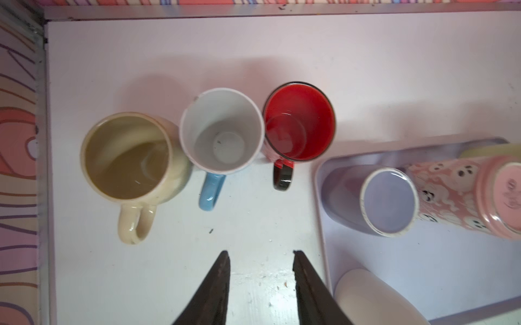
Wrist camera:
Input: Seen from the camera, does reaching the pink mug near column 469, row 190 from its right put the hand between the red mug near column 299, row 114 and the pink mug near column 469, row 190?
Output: No.
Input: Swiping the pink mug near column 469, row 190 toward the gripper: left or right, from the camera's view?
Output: Left.
